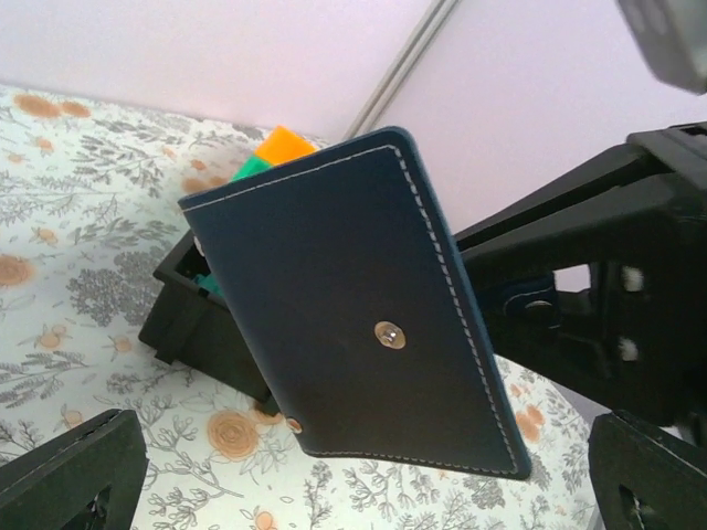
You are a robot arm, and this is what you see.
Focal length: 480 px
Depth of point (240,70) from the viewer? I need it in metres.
0.668 m
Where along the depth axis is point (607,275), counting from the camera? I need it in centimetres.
12.2 cm
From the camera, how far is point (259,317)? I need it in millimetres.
145 mm
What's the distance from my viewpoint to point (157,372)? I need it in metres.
0.357 m
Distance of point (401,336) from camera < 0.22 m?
yep
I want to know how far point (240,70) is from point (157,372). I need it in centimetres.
47.1 cm
